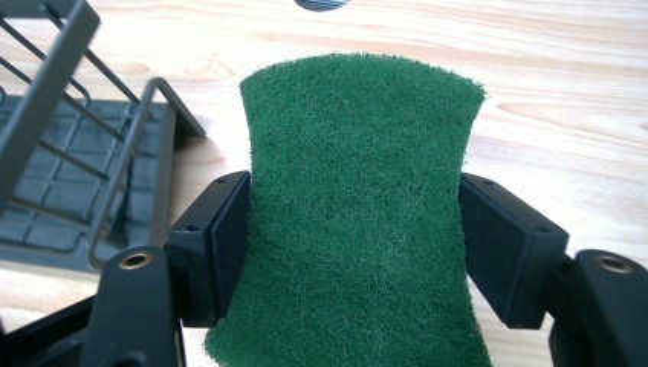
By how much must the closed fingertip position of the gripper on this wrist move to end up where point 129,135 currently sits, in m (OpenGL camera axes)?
(-0.093, 0.027, -0.031)

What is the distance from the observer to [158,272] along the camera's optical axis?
61 mm

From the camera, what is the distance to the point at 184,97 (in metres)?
0.228

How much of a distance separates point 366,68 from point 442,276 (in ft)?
0.182

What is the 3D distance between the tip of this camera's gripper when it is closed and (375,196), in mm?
31

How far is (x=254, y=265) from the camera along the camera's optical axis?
0.086m

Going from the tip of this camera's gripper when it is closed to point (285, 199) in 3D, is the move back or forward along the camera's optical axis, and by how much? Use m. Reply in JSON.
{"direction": "back", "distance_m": 0.028}

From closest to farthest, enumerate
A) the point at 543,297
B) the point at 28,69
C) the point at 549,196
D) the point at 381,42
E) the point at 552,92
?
1. the point at 543,297
2. the point at 549,196
3. the point at 552,92
4. the point at 381,42
5. the point at 28,69

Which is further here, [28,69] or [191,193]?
[28,69]

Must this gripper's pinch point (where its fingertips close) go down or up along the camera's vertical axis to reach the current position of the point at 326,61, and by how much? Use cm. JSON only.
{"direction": "up", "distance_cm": 3.9}

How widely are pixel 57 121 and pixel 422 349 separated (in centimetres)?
21.1

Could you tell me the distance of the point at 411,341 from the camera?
0.248 feet

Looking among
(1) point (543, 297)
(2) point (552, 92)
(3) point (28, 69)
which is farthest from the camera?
(3) point (28, 69)

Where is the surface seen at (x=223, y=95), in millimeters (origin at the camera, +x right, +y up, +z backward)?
(-67, 59, -225)

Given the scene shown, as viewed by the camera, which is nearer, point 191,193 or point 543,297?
point 543,297

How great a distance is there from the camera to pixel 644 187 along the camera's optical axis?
0.567 ft

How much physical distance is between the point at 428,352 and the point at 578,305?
3.2 cm

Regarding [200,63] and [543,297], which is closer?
[543,297]

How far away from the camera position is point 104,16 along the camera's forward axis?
267mm

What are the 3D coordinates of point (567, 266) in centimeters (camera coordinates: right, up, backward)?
(5.0, -1.7, -6.7)

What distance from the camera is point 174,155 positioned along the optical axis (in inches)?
8.31

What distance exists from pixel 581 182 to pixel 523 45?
0.097m

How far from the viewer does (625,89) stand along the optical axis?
194mm

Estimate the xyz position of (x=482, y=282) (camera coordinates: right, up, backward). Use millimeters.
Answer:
(38, -24, -80)

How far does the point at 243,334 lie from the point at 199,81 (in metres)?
0.196

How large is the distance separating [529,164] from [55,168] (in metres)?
0.247

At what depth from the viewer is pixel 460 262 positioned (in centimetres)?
8.3
